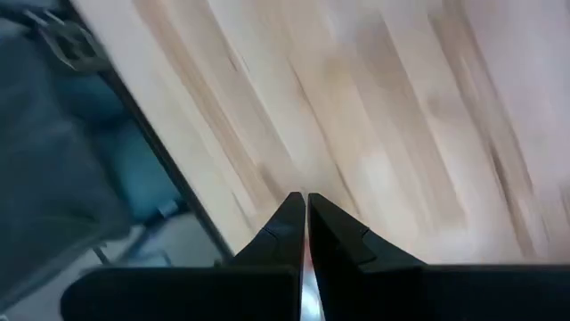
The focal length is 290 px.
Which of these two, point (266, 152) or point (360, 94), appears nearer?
point (360, 94)

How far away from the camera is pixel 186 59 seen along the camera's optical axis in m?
0.303

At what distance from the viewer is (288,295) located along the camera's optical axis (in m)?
0.036

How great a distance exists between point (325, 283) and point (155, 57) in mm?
311

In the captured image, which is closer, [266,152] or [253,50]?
[253,50]

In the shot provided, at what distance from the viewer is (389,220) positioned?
307mm

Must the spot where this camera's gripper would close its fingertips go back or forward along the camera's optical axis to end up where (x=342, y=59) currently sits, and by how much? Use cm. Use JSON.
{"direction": "forward", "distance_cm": 15.2}

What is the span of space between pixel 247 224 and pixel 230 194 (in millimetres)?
44

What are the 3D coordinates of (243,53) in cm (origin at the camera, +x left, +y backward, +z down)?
(3.9, -28.5, -10.2)

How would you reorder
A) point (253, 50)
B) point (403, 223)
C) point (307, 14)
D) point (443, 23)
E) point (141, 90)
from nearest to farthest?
point (443, 23)
point (307, 14)
point (253, 50)
point (403, 223)
point (141, 90)

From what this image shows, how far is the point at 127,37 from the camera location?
1.025 ft

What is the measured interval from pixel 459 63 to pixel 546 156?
11.0 cm

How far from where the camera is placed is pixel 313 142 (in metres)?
0.299

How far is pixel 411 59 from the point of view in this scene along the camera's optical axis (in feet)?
0.804

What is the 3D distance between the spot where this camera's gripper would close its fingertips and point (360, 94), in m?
0.187

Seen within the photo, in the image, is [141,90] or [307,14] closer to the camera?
[307,14]

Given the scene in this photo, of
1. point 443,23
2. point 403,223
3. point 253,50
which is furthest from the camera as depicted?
point 403,223

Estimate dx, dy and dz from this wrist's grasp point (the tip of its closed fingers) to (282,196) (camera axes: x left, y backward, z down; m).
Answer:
(0.011, -0.225, 0.026)

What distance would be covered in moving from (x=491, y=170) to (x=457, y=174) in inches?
1.08

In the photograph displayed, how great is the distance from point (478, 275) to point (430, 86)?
0.817 ft

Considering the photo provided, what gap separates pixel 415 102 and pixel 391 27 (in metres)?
0.068

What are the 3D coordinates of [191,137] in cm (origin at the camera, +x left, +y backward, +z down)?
(10.7, -33.8, -2.4)

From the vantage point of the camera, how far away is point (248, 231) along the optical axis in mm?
369

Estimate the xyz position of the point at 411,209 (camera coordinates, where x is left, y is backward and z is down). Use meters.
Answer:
(-0.132, -0.295, 0.053)

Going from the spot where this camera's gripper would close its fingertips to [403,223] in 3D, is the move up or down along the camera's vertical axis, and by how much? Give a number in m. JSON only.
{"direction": "down", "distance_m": 0.050}

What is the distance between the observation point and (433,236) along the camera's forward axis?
29.9 centimetres

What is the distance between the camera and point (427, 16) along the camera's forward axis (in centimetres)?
23.0
